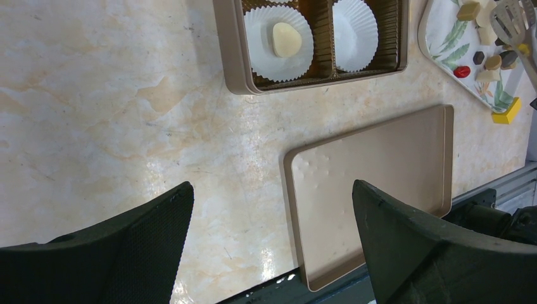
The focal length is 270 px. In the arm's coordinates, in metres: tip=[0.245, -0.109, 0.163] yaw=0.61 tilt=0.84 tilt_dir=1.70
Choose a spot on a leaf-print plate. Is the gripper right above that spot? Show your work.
Leaf-print plate: pixel (448, 36)
Going straight down, the gripper lands at: (205, 151)
Error right in the picture ≈ 0.378 m
Error up in the picture ≈ 0.157 m
Picture right, in the arm's axes = (cos(yaw), sin(yaw)) = (cos(0.61), sin(0.61)) = (0.820, 0.573)
Picture up, in the arm's axes = (-sin(yaw), cos(yaw)) = (-0.573, 0.820)
Move = error right * picture right + error up * picture up = 0.378 * (0.820, 0.573) + 0.157 * (-0.573, 0.820) = (0.220, 0.345) m
Goal = tip + move = (0.245, -0.109) + (0.220, 0.345) = (0.465, 0.236) m
Distance to move = sqrt(0.220^2 + 0.345^2) = 0.409 m
Lined up (within 0.02 m)? 0.409 >= 0.02, so no
